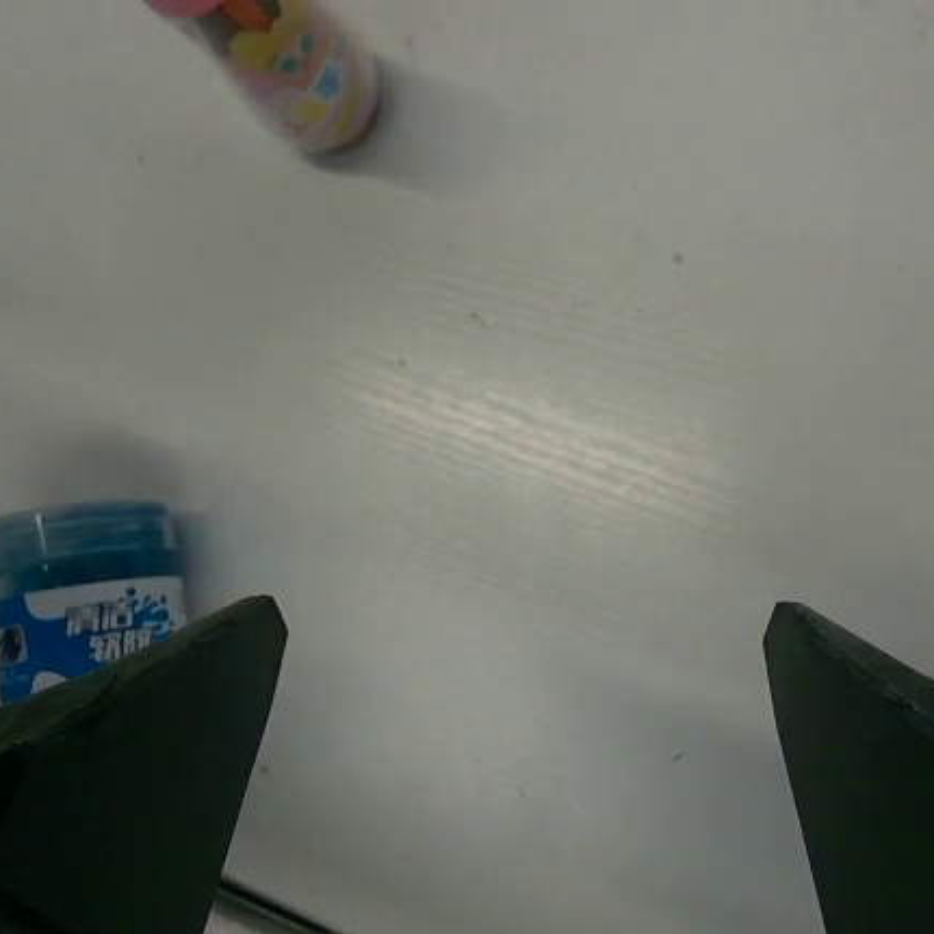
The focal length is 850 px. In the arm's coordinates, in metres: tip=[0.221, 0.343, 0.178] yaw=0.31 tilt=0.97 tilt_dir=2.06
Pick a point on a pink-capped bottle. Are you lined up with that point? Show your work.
Pink-capped bottle: at (313, 85)
Spot straight below the gripper: (650, 603)
Offset right in the picture ≈ -0.109 m
Offset up in the picture ≈ 0.180 m
Picture right, in the arm's axes = (cos(yaw), sin(yaw)) = (cos(0.31), sin(0.31)) = (0.952, 0.305)
Picture up, in the arm's axes = (-sin(yaw), cos(yaw)) = (-0.305, 0.952)
Move = offset right * picture right + offset up * picture up = -0.109 * (0.952, 0.305) + 0.180 * (-0.305, 0.952) = (-0.159, 0.138) m
New position = tip + move = (0.221, 0.343) + (-0.159, 0.138) = (0.062, 0.481) m
Length of the move = sqrt((-0.159)^2 + 0.138^2) = 0.211 m
Lined up (within 0.02 m)? 0.211 >= 0.02, so no
